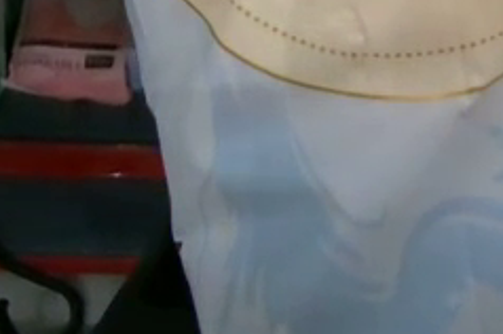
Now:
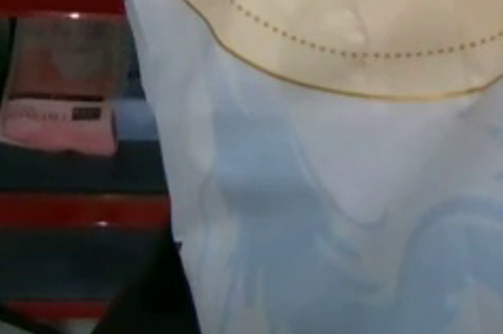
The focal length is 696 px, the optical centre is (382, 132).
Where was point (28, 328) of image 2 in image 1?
[42, 283]
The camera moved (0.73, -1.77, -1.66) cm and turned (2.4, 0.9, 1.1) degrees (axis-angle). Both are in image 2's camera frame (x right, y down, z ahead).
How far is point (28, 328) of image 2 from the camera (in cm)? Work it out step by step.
Same point in image 1: (42, 283)
Lens distortion: small
Without the rotation = (42, 283) rotated by (-2.4, -0.9, -1.1) degrees = (28, 322)
Parallax in y = 322 - 328 = -6 px, too small to triangulate
Estimated depth ≈ 103.8 cm
